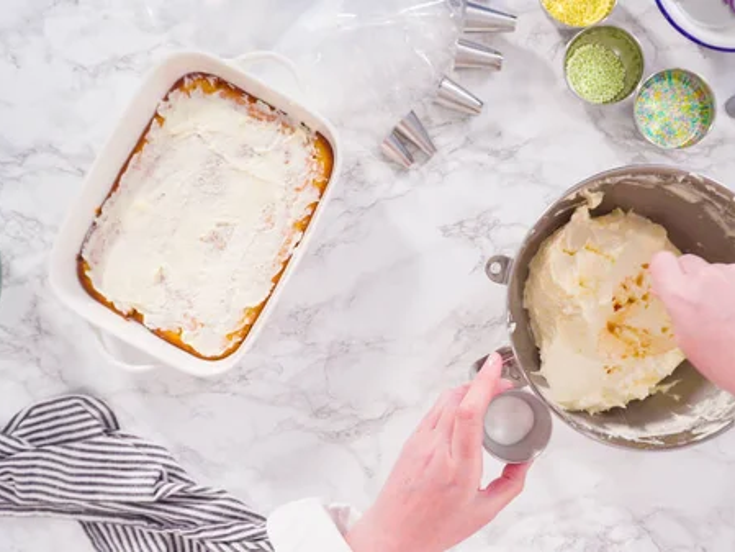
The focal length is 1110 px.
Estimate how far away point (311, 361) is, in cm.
106.8
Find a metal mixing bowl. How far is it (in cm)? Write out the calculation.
Location: (693, 235)
Edge pixels: (614, 444), (680, 169)
Size in the image = sqrt((680 - 614)^2 + (444 - 169)^2) = 283 px
True size: about 24.8 cm
Distance from the camera = focal length * true size / size in the image = 1110 * 24.8 / 283 = 97.3 cm
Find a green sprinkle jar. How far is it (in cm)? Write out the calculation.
Location: (603, 64)
Edge pixels: (565, 79), (642, 51)
Size in the image = sqrt((642 - 565)^2 + (79 - 51)^2) = 82 px
True size: about 7.8 cm
Distance from the camera = focal length * true size / size in the image = 1110 * 7.8 / 82 = 105.6 cm
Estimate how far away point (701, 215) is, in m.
0.978
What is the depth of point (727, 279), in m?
0.848
